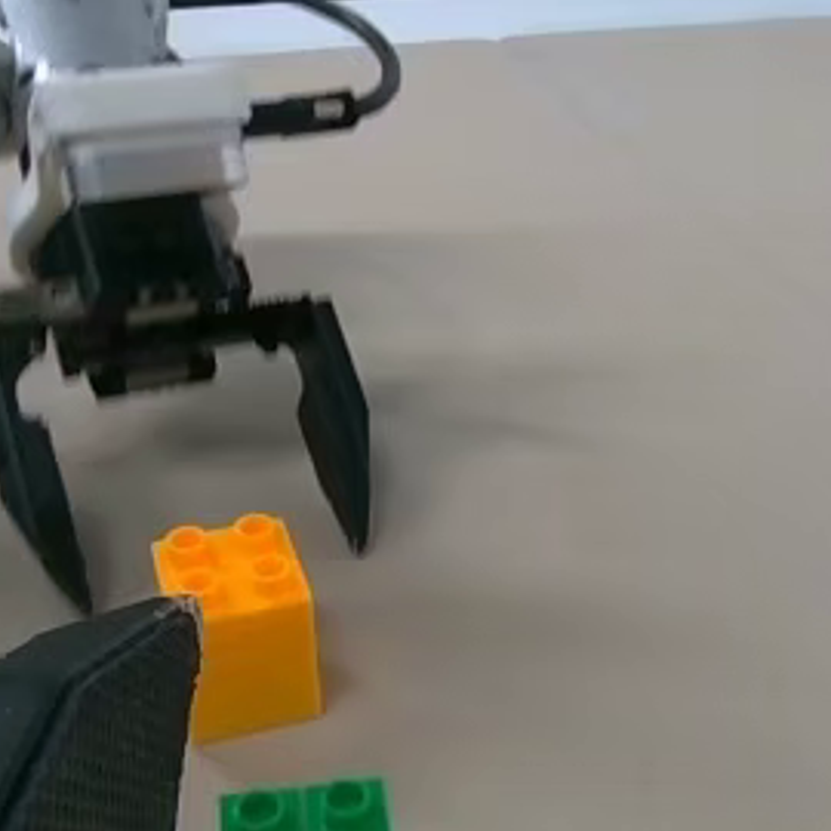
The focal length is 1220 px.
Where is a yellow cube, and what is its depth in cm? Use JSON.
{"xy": [241, 570], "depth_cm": 27.1}
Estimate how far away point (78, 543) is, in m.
0.31
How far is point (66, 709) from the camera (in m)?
0.07
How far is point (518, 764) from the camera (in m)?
0.27
